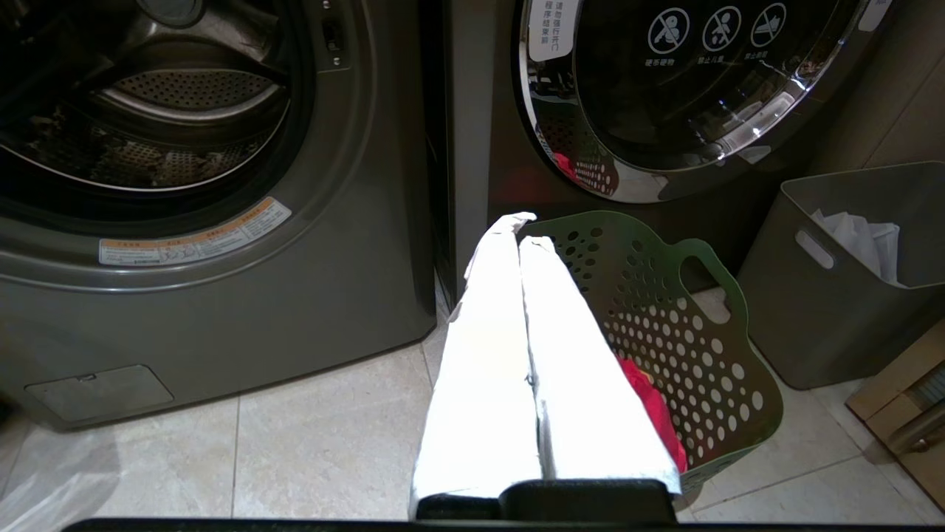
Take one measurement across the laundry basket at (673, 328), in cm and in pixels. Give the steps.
True size ≈ 37.7 cm
Edges: (598, 211), (750, 449)
Size in the image = √((750 - 598)² + (449 - 211)²) = 282 px
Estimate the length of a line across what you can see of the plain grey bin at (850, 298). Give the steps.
True size ≈ 36.4 cm
Edges: (835, 174), (860, 377)
Size in the image = √((860 - 835)² + (377 - 174)²) = 205 px
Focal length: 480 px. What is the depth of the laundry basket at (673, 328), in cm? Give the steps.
Distance = focal length · true size / size in the image = 480 · 37.7 / 282 = 64.2 cm
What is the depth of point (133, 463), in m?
0.762
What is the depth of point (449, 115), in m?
0.629
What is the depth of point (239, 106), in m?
1.003
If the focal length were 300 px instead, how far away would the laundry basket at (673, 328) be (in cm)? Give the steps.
Distance = focal length · true size / size in the image = 300 · 37.7 / 282 = 40.1 cm
